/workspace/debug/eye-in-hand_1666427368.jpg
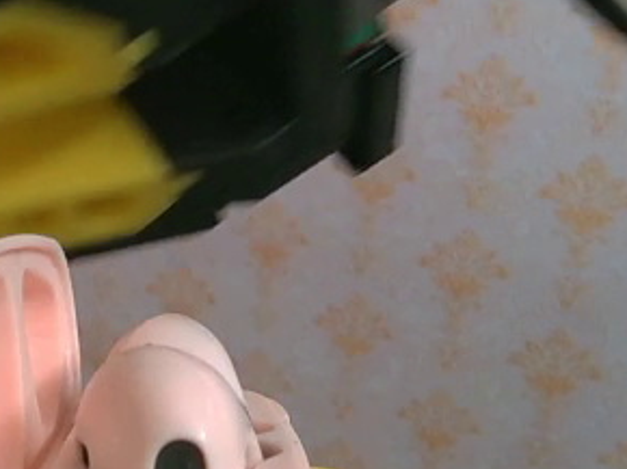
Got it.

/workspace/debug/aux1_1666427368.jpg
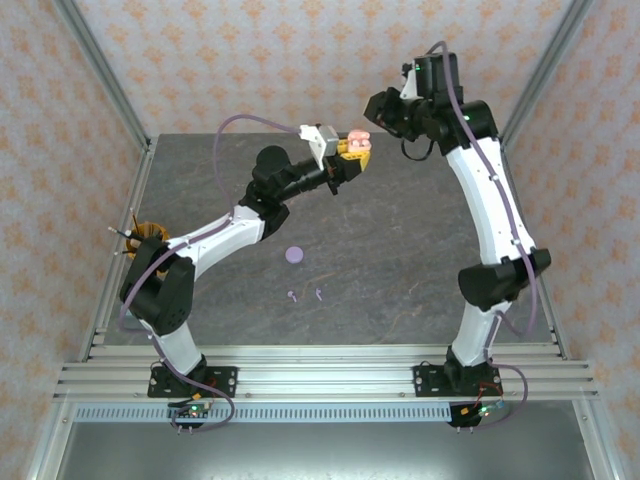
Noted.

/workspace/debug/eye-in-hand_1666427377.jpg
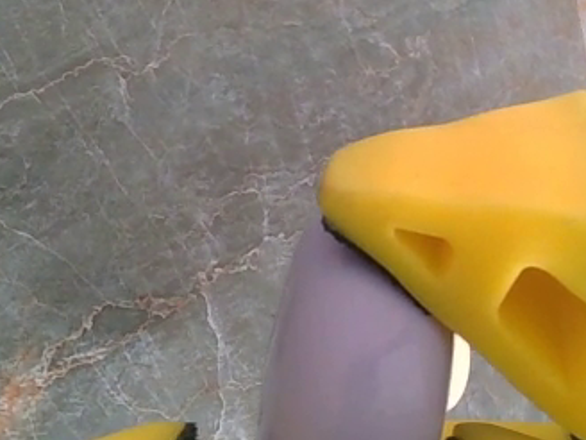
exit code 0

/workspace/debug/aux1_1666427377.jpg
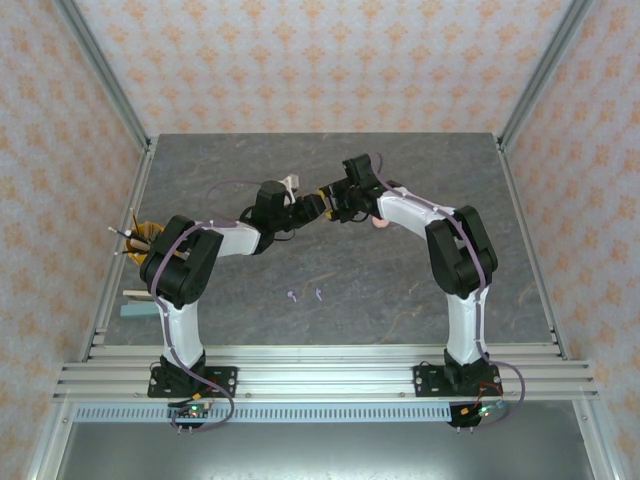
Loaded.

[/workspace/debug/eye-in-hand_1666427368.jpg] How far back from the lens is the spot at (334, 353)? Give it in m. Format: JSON {"value_m": 0.673}
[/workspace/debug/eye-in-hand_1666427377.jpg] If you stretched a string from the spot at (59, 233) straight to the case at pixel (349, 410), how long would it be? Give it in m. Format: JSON {"value_m": 0.108}
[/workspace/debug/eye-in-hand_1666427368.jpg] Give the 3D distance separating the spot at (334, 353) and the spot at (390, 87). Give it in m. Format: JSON {"value_m": 0.544}
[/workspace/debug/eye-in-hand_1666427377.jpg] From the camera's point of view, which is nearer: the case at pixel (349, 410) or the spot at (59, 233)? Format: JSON {"value": "case at pixel (349, 410)"}
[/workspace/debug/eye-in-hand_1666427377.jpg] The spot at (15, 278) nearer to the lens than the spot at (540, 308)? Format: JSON {"value": false}
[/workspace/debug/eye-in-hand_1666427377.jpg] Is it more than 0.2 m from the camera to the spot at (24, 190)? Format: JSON {"value": false}
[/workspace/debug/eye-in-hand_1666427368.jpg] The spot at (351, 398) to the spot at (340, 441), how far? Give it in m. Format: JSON {"value_m": 0.039}
